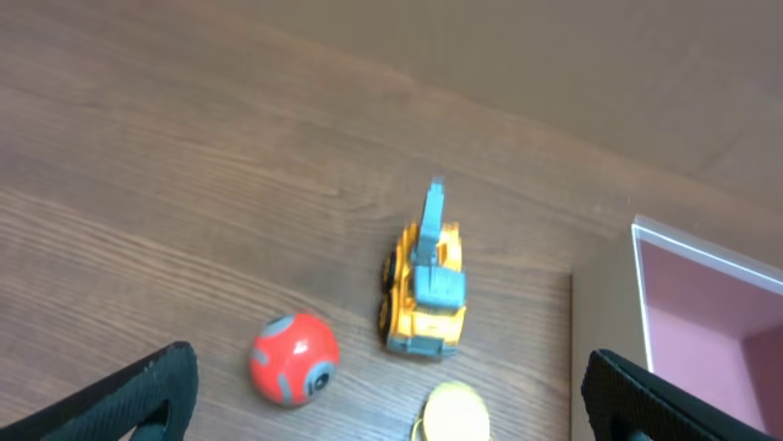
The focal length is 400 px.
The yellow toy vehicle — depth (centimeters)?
28.8 cm
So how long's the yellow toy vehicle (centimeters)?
13.5 cm
